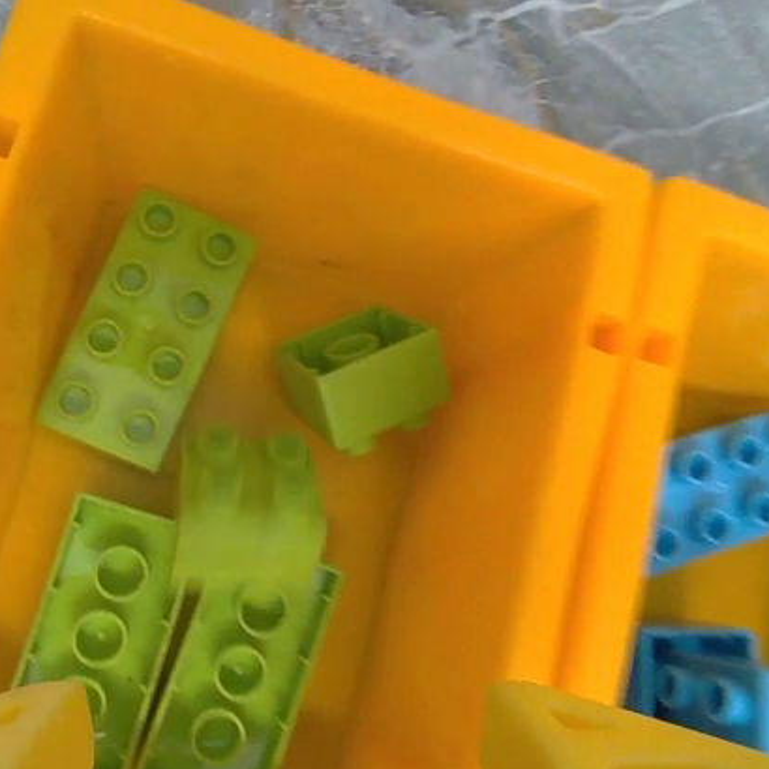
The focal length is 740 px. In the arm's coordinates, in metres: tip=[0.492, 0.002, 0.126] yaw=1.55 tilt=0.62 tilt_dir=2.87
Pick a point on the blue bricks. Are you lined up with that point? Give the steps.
Blue bricks: pixel (738, 494)
Where the gripper would land if lowered straight down: (221, 646)
Gap right in the picture ≈ 0.137 m
Gap up in the picture ≈ 0.038 m
Picture right, in the arm's axes = (cos(yaw), sin(yaw)) = (cos(1.55), sin(1.55)) = (0.021, 1.000)
Picture up, in the arm's axes = (-sin(yaw), cos(yaw)) = (-1.000, 0.021)
Move = gap right · picture right + gap up · picture up = 0.137 · (0.021, 1.000) + 0.038 · (-1.000, 0.021) = (-0.035, 0.138) m
New position = tip + move = (0.492, 0.002) + (-0.035, 0.138) = (0.457, 0.140) m
Distance to move = √((-0.035)² + 0.138²) = 0.142 m
Lined up (within 0.02 m)? 0.142 ≥ 0.02, so no
